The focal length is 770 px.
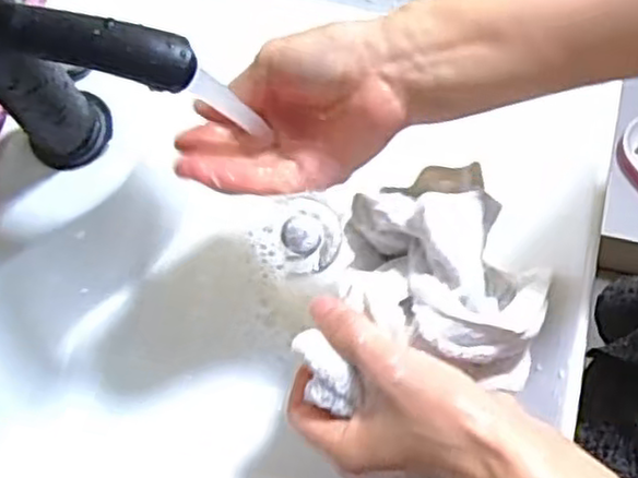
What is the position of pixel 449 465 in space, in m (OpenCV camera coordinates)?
(0.061, 0.106, 0.356)

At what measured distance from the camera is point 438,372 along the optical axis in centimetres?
37.2

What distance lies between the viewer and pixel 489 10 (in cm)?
35.9

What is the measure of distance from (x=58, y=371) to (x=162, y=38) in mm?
277

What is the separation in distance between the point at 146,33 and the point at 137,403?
28.8 cm

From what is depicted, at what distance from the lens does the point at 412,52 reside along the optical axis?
377mm

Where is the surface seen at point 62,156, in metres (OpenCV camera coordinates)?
(-0.152, -0.049, 0.468)

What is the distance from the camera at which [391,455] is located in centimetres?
37.0

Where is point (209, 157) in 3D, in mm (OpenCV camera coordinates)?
(-58, -43, 417)

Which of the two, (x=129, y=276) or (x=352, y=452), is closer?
(x=352, y=452)

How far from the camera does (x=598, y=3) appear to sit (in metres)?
0.332

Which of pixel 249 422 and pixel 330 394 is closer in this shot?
pixel 330 394

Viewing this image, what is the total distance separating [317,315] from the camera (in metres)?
0.410

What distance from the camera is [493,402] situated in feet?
1.189

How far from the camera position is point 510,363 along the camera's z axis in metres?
0.442

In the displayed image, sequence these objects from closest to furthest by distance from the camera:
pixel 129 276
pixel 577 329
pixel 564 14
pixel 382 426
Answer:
pixel 564 14
pixel 382 426
pixel 577 329
pixel 129 276

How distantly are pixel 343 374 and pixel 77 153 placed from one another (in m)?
0.214

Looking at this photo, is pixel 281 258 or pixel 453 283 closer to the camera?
pixel 453 283

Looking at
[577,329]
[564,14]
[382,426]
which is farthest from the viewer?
[577,329]

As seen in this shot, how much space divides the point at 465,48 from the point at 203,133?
15.1 centimetres

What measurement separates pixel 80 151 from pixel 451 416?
0.892ft

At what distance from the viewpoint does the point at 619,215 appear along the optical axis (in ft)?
3.818

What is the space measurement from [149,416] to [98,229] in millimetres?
143
